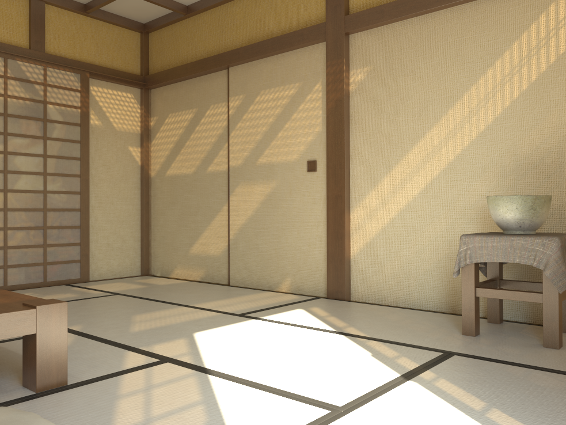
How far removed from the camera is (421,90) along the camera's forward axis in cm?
387

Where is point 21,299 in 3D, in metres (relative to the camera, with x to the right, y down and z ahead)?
(-1.16, 0.39, 2.28)

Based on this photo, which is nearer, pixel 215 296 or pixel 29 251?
pixel 215 296

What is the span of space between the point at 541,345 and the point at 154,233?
448cm

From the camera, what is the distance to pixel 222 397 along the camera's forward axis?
201 cm

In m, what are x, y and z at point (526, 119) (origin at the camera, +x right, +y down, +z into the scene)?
(1.62, -0.62, 3.39)

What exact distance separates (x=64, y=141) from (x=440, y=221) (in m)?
3.84

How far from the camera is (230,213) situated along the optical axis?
522cm

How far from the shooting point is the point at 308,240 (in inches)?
180

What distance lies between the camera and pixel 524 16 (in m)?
3.39

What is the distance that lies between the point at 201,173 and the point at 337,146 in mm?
1854

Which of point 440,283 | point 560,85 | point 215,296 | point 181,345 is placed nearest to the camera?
point 181,345

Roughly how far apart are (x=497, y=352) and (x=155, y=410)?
5.73 ft

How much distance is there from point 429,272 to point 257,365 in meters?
1.88

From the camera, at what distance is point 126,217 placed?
597cm

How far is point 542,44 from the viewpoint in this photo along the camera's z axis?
10.9ft

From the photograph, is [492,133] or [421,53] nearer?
[492,133]

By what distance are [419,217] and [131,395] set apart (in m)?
2.57

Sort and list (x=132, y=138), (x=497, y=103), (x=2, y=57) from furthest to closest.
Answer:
(x=132, y=138), (x=2, y=57), (x=497, y=103)

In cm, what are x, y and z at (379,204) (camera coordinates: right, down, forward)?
(77, -7, 410)

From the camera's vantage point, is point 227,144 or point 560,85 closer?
point 560,85

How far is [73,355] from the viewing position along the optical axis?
2607 millimetres

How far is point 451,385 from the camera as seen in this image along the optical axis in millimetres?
2128
